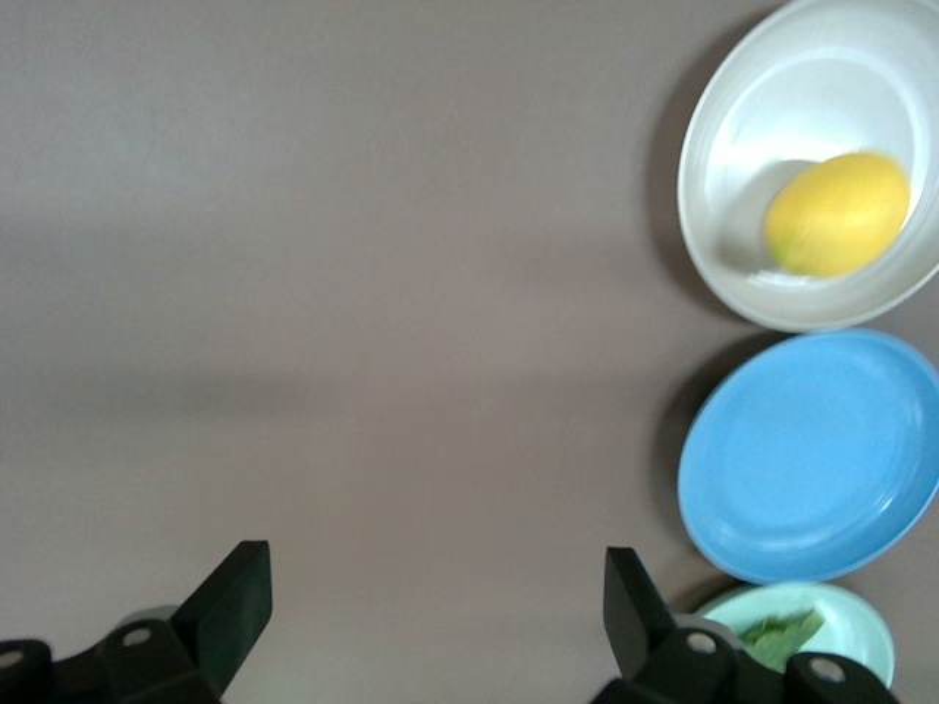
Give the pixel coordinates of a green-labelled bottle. There isn't a green-labelled bottle in this view.
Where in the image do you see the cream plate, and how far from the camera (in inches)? x=734, y=189, 14.1 inches
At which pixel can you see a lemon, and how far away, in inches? x=837, y=213, 12.1 inches
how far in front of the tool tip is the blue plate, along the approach 10.0 inches
